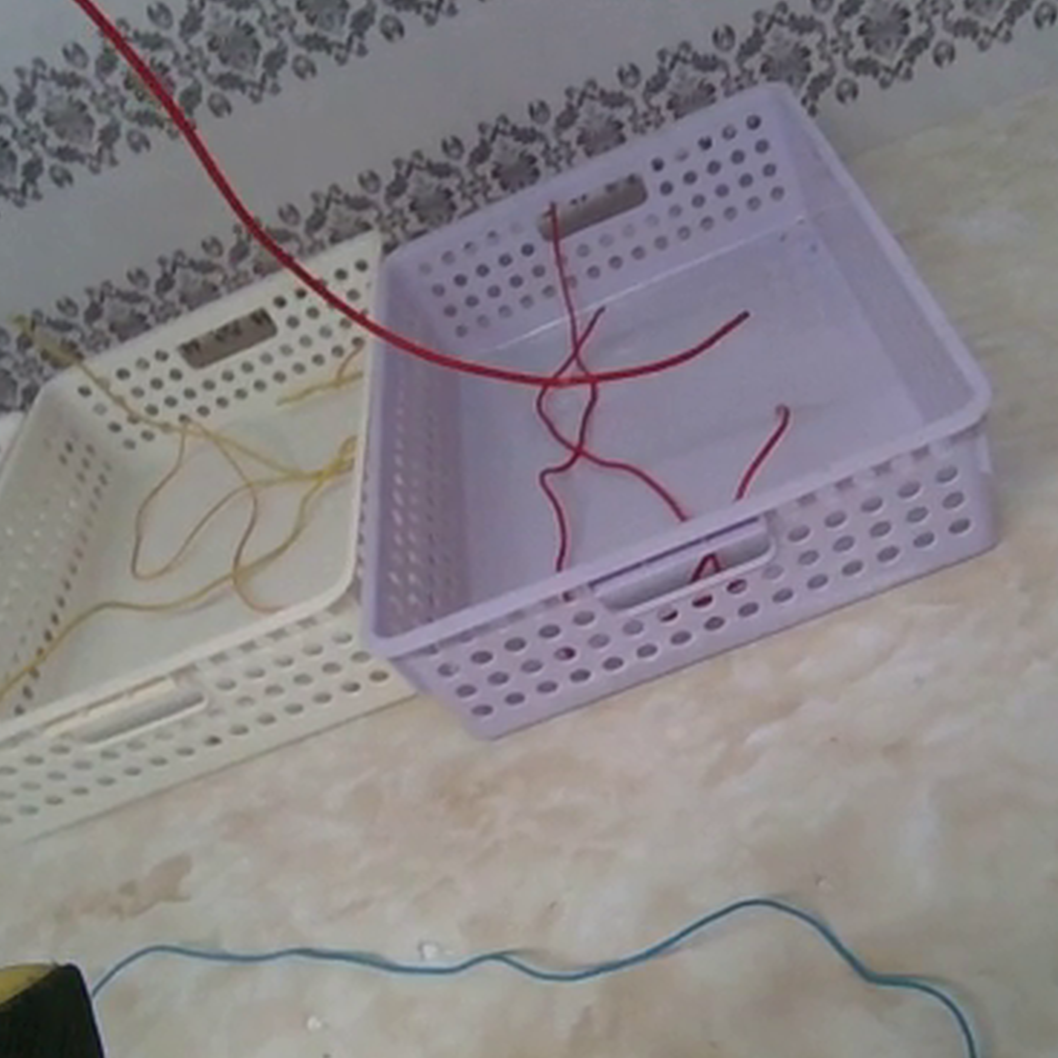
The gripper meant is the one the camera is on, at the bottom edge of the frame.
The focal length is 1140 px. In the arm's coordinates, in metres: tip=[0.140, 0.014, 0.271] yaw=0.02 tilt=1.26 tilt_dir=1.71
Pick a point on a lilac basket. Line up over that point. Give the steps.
Lilac basket: at (820, 537)
Where the gripper would land: below the image
Offset right in the image ≈ -0.009 m
Offset up in the image ≈ 0.276 m
Image right, in the arm's axes = (cos(yaw), sin(yaw)) = (cos(0.02), sin(0.02)) = (1.000, 0.020)
Image up, in the arm's axes = (-sin(yaw), cos(yaw)) = (-0.020, 1.000)
Move = offset right × image right + offset up × image up = -0.009 × (1.000, 0.020) + 0.276 × (-0.020, 1.000) = (-0.015, 0.276) m
Target = tip + move = (0.140, 0.014) + (-0.015, 0.276) = (0.125, 0.290) m
Length of the move = √((-0.015)² + 0.276²) = 0.276 m
Lined up before the move (within 0.02 m)? 0.276 ≥ 0.02, so no
